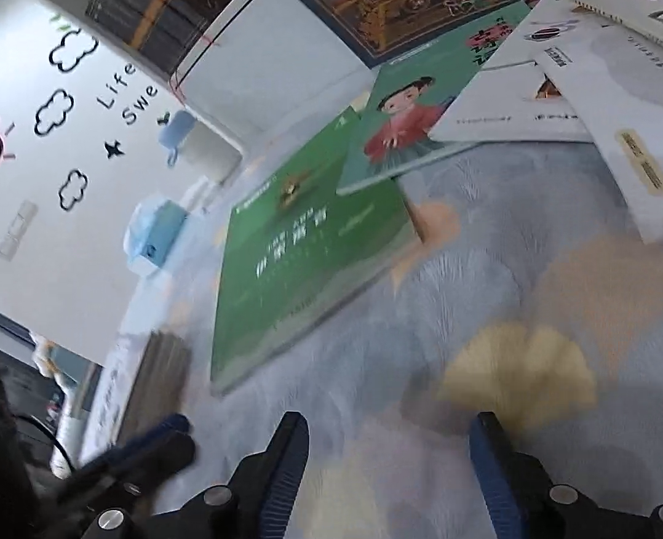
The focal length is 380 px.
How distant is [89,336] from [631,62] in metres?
1.773

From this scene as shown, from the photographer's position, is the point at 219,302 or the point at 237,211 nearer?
the point at 219,302

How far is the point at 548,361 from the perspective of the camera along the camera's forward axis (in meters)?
0.104

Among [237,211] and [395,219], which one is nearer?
[395,219]

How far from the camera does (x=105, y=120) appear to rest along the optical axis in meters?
1.473

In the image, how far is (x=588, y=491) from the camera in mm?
73

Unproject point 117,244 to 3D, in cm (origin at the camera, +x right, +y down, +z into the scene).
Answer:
(-95.0, -14.0, 148.5)

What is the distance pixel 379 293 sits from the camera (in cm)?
17.9

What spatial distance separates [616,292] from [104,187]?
181.1 cm

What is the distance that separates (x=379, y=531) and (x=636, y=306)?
11.9cm

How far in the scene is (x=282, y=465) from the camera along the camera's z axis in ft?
0.295

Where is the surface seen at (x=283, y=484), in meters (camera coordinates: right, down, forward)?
(-0.014, 0.055, 0.087)

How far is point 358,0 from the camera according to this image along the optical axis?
334mm

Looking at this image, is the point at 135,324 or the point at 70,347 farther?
the point at 70,347

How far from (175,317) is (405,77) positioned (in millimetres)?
333

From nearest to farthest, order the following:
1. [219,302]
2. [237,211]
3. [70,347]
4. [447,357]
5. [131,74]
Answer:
[447,357], [219,302], [237,211], [70,347], [131,74]

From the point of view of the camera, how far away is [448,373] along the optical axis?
0.427ft

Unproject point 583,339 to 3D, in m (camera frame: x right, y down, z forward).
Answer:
(0.079, 0.020, 0.099)

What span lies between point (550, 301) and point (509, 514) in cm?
7.5

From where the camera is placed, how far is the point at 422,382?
0.136 metres

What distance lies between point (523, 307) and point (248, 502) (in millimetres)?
107

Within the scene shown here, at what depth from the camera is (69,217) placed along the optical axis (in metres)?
1.351

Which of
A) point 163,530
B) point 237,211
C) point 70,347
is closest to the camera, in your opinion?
point 163,530
